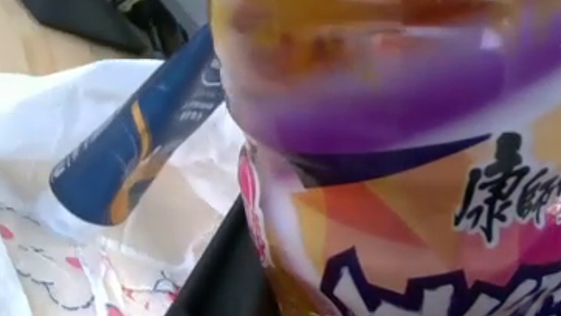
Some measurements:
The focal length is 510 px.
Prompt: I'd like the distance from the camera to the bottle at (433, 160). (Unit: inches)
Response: I'd estimate 2.4 in.

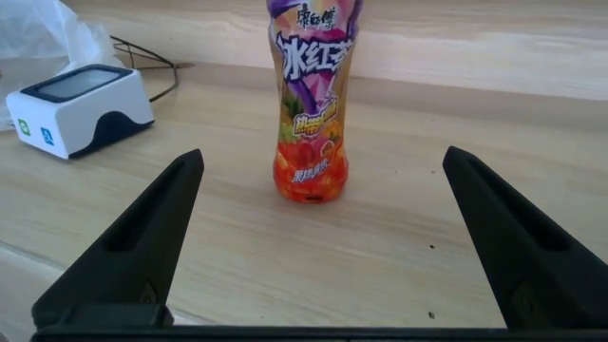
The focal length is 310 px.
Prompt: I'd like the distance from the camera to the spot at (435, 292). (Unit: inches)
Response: I'd estimate 7.5 in.

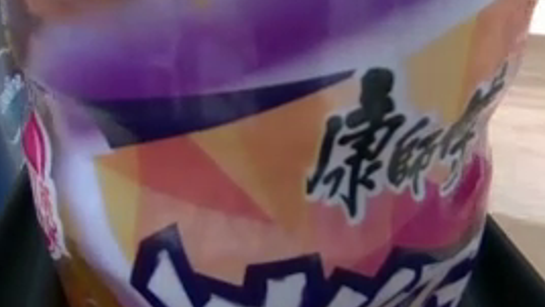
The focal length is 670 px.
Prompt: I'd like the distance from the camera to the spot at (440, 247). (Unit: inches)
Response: I'd estimate 3.0 in.

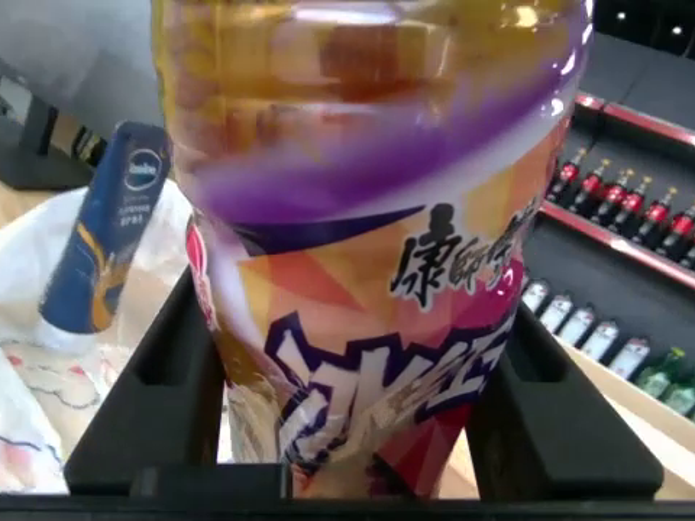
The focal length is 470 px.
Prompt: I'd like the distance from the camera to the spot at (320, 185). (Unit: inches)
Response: I'd estimate 2.4 in.

